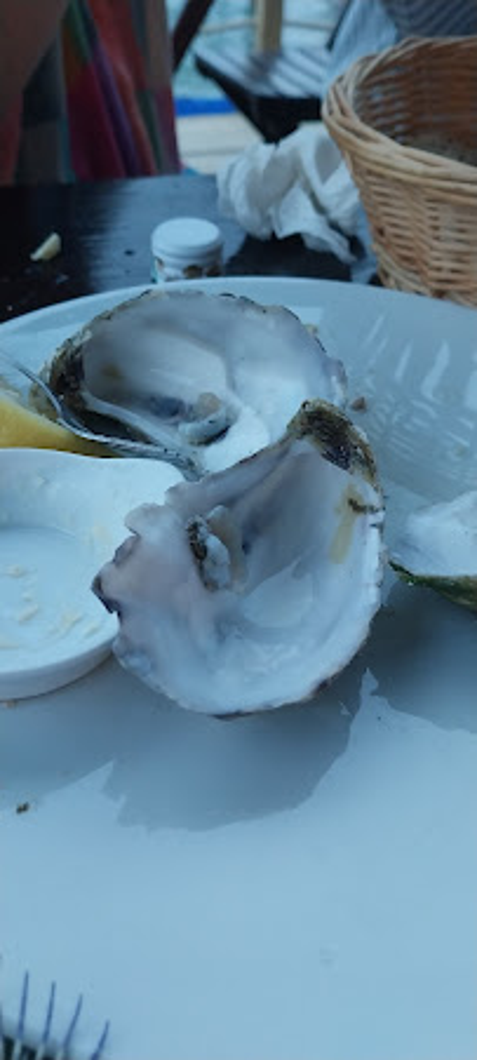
Q: checking depth order, the point at <457, 732> or the white napkin near <292, 191> nearer the camera?
[a] the white napkin near <292, 191>
[b] the point at <457, 732>
A: b
Q: How far from the camera would you say the point at <156, 546> is?
[a] 30 inches
[b] 21 inches
[c] 43 inches
[d] 61 inches
A: a
Q: From where the camera stands, is the point at <222, 624> or the white plastic lid near <186, 240> closer?
[a] the point at <222, 624>
[b] the white plastic lid near <186, 240>
A: a
Q: Could you work out the distance between the white plastic lid near <186, 240> and the white napkin near <292, 191>?
[a] 2 inches
[b] 10 inches
[c] 4 inches
[d] 6 inches
A: d
Q: Please tell me the depth of the point at <440, 74> as seen from the camera.
[a] 78 inches
[b] 127 inches
[c] 48 inches
A: c
